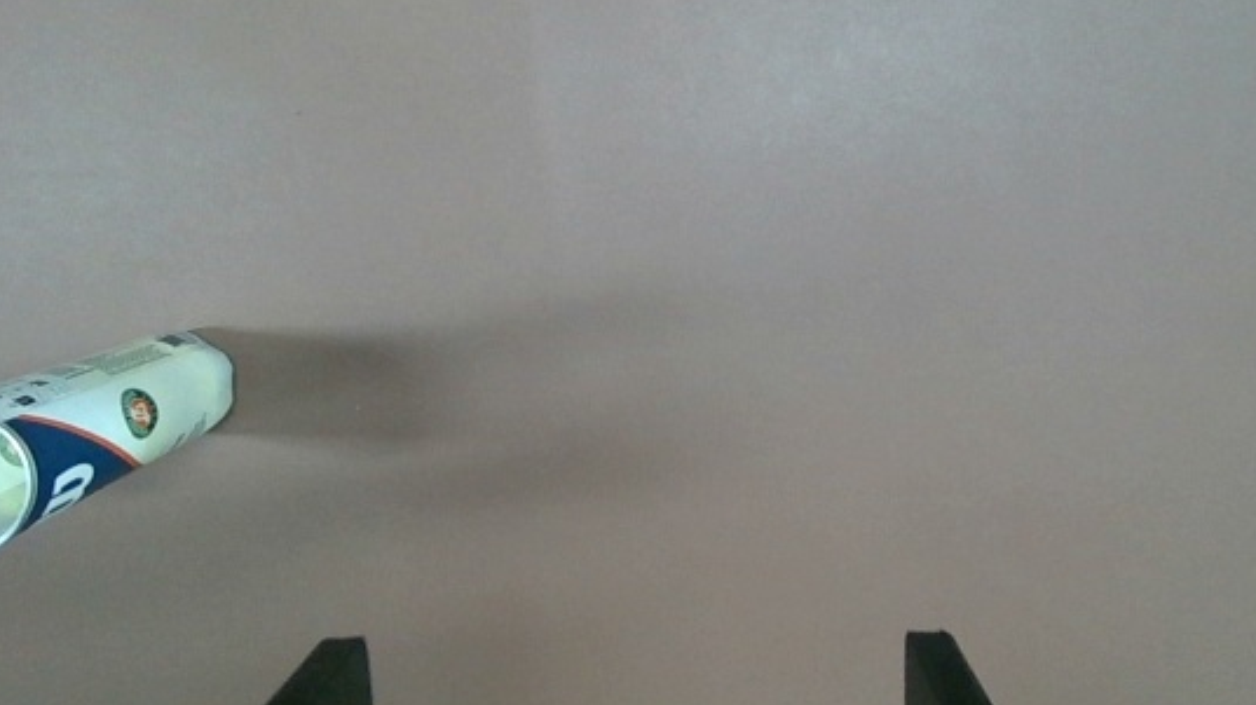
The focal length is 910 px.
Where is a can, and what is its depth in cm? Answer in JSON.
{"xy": [92, 429], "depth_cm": 46.8}
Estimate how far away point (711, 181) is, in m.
0.601
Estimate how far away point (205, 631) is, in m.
0.660
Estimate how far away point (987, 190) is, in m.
0.602
